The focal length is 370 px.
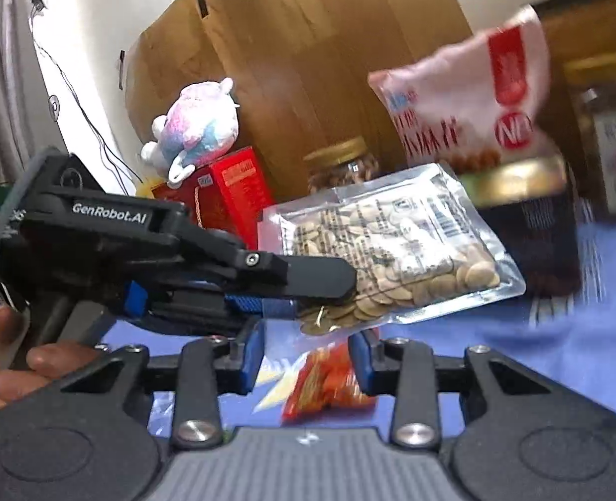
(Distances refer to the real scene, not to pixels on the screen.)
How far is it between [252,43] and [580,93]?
1.608ft

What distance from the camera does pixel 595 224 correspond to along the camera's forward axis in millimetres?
293

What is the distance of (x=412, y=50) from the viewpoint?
41.7cm

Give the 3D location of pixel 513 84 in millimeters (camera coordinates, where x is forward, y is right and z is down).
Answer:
(319, 217, -172)

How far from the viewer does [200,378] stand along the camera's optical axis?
0.247 ft

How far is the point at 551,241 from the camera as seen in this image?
0.226 metres

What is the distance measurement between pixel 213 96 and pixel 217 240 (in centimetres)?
50.6

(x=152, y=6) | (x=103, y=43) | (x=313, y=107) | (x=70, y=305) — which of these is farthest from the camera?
(x=103, y=43)

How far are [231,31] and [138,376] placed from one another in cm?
62.5

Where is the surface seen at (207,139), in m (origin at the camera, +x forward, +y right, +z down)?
(0.545, -0.156, -0.172)

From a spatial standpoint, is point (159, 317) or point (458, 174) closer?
point (159, 317)

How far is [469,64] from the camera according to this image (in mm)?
342

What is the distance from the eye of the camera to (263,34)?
517mm

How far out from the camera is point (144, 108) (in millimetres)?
749

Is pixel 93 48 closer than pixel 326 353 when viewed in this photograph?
No

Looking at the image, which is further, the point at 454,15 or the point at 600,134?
the point at 454,15

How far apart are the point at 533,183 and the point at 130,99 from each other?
853 mm

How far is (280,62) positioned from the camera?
20.83 inches

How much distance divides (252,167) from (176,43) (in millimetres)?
318

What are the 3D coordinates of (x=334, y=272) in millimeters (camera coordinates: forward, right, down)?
(141, 10, 8)

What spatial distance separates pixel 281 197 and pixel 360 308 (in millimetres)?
534

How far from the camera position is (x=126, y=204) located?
126 mm

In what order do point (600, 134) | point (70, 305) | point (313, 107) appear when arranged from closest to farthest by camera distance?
point (70, 305) < point (600, 134) < point (313, 107)
